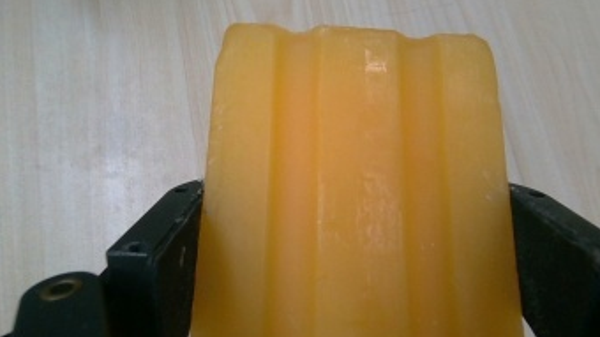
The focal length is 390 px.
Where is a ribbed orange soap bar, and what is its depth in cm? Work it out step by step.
Pixel: (357, 290)
Edges: (205, 204), (509, 204)
Size in pixels = 509 - 205 = 304 px
Real size ≈ 6.6 cm
Depth = focal length · real size / size in pixels = 390 · 6.6 / 304 = 8.5 cm
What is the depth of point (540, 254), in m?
0.076
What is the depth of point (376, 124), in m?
0.086
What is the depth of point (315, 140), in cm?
8.5
